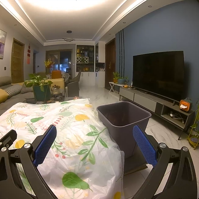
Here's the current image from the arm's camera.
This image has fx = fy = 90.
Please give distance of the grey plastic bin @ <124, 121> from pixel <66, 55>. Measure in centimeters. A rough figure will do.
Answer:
511 centimeters.
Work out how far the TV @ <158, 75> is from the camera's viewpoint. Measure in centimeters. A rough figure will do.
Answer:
153 centimeters.
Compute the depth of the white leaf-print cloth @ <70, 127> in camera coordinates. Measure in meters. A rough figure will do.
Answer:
0.38 meters.
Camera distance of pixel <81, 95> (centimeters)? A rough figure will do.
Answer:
316 centimeters.
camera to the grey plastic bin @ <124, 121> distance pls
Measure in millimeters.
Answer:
598 millimeters.
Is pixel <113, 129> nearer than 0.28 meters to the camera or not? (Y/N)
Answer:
N.
